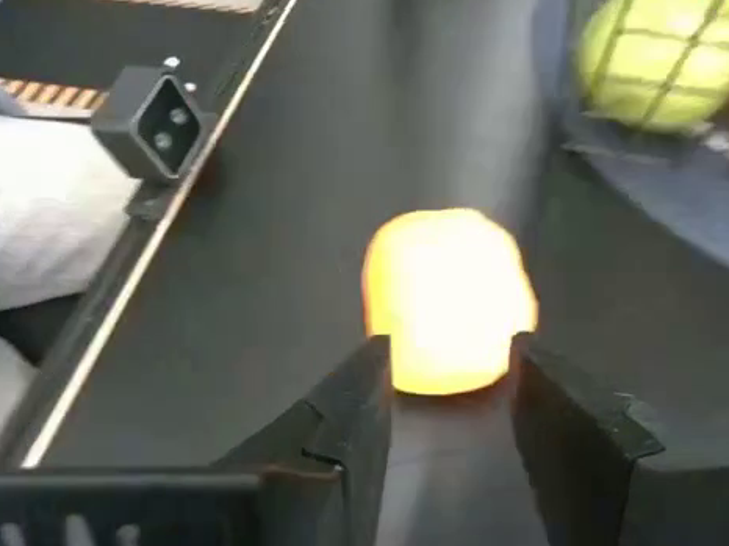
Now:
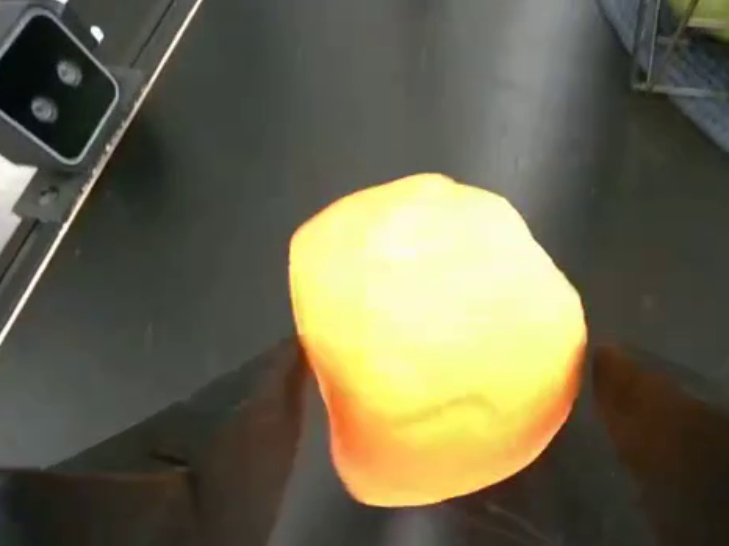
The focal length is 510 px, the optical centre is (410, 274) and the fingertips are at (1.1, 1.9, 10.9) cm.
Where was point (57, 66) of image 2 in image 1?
[171, 111]
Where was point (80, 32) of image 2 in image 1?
[183, 88]
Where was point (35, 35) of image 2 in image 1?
[163, 91]
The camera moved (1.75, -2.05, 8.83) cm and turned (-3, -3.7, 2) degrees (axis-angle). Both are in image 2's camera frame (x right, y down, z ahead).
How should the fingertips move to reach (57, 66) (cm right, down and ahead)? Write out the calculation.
Match in image 1: (171, 111)
Lens distortion: small
With the camera's turn undone = (171, 111) rotated by (3, 3.7, -2) degrees = (200, 94)
Disparity in x = 200 - 57 = 143 px
Pixels from centre = 200 - 410 = -210 px
Depth = (focal length * move right - pixels from centre * move ahead) / disparity = (510 * 1.75 - (-210) * 8.83) / 143 = (892.5 - (-1854.3)) / 143 = 2746.8 / 143 = 19.2 cm
Right of the camera ~ -13.5 cm
Down from the camera ~ -8.0 cm
Offset = (right, down, depth) - fingertips = (-13.5, -8.0, 19.2) - (1.1, 1.9, 10.9) = (-14.6, -9.9, 8.3) cm
Between the fingers? no
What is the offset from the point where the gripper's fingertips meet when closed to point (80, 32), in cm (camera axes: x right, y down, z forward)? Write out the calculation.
Match in image 1: (183, 88)
Lens distortion: small
With the camera's turn undone = (183, 88) rotated by (3, 3.7, -2) degrees = (211, 70)
Disparity in x = 211 - 80 = 131 px
Pixels from centre = 211 - 410 = -199 px
Depth = (focal length * move right - pixels from centre * move ahead) / disparity = (510 * 1.75 - (-199) * 8.83) / 131 = (892.5 - (-1757.17)) / 131 = 2649.67 / 131 = 20.2 cm
Right of the camera ~ -13.3 cm
Down from the camera ~ -9.8 cm
Offset = (right, down, depth) - fingertips = (-13.3, -9.8, 20.2) - (1.1, 1.9, 10.9) = (-14.4, -11.7, 9.3) cm
Between the fingers? no
